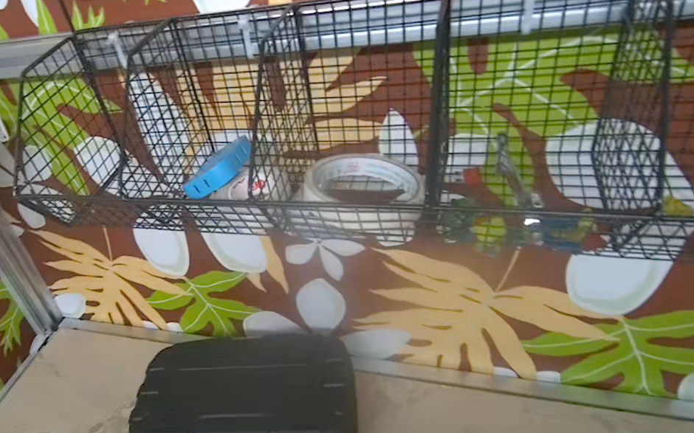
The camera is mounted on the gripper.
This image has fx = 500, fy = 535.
> Going by depth from the camera, is the surface at x=576, y=16 the nearer one relative to the surface at x=339, y=372?
1. Yes
2. No
1
> Going by depth from the camera, is the surface at x=676, y=60 the nearer one relative to the surface at x=622, y=301?
1. Yes
2. No
1
> Going by depth from the camera, is the surface at x=4, y=25 the nearer one relative to the surface at x=410, y=1?
1. Yes
2. No
2
> Depth reading at the surface at x=102, y=133?
1. 2.39 m
2. 0.54 m
3. 1.13 m
2
